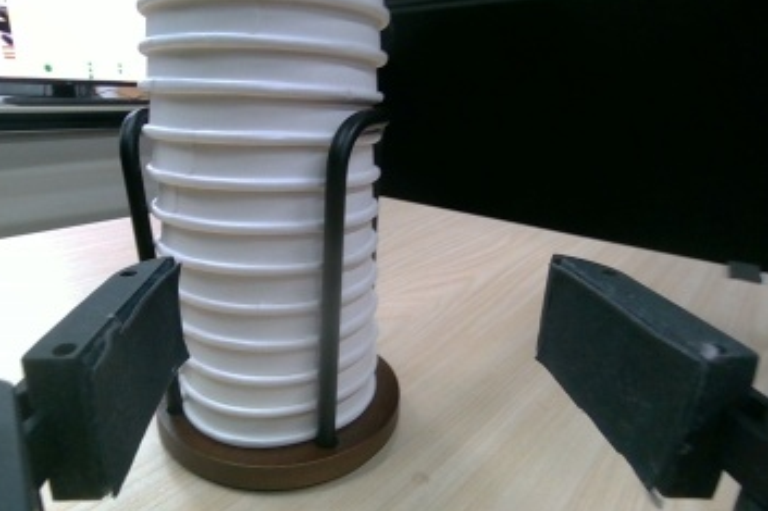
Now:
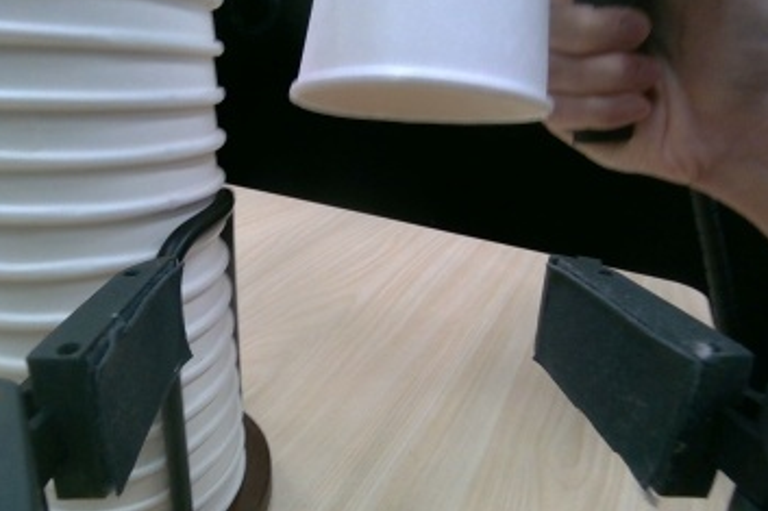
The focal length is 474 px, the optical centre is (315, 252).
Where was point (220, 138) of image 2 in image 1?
[384, 57]
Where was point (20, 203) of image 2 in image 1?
[235, 81]
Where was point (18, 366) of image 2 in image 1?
[215, 226]
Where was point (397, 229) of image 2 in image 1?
[514, 229]
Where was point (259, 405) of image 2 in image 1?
[386, 350]
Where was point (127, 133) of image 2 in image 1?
[319, 29]
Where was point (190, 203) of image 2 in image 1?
[358, 103]
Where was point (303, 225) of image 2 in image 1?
[417, 221]
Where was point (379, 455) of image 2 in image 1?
[506, 401]
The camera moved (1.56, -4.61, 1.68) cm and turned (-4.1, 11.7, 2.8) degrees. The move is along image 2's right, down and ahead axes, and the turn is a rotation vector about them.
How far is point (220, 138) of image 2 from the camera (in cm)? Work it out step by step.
Same point in image 1: (384, 57)
Lens distortion: small
Corrected for the turn = (384, 57) rotated by (4.1, -11.7, -2.8) degrees = (277, 17)
Disparity in y = 17 − 138 = -121 px
Pixels from centre = 17 − 252 = -235 px
Depth = (focal length × move down − pixels from centre × move ahead) / disparity = (474 × (-4.61) − (-235) × 1.68) / (-121) = (-2185.14 − (-394.8)) / (-121) = -1790.34 / (-121) = 14.8 cm
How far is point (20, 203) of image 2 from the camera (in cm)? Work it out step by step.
Same point in image 1: (235, 81)
Lens distortion: small
Corrected for the turn = (235, 81) rotated by (4.1, -11.7, -2.8) degrees = (116, 37)
Disparity in y = 37 − 203 = -166 px
Pixels from centre = 37 − 252 = -215 px
Depth = (focal length × move down − pixels from centre × move ahead) / disparity = (474 × (-4.61) − (-215) × 1.68) / (-166) = (-2185.14 − (-361.2)) / (-166) = -1823.94 / (-166) = 11.0 cm
